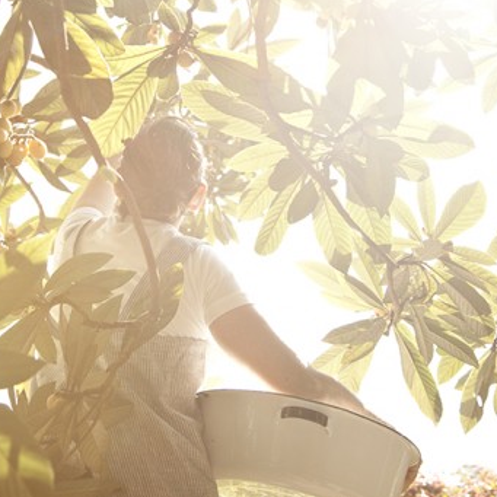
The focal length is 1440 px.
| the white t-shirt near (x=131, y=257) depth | 3.49 m |
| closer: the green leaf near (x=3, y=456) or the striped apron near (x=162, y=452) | The green leaf |
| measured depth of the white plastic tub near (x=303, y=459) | 3.07 m |
